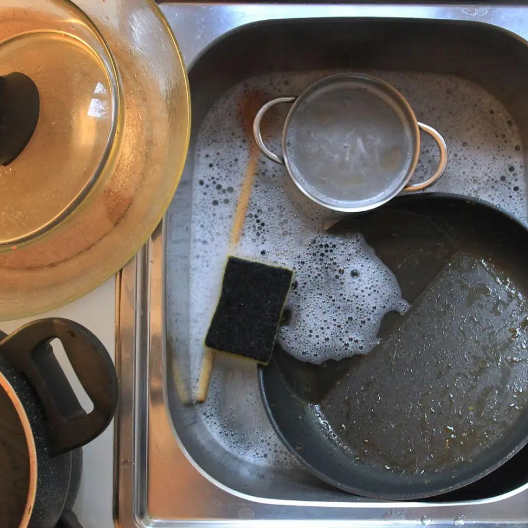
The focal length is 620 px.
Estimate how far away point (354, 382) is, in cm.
54.2
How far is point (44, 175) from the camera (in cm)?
38.2
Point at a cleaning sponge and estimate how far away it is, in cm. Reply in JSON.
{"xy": [249, 309], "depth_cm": 51.4}
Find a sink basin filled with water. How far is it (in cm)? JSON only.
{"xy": [281, 223], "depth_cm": 56.3}
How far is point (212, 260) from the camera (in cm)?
55.9
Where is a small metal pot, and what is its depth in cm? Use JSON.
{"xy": [351, 143], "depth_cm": 54.8}
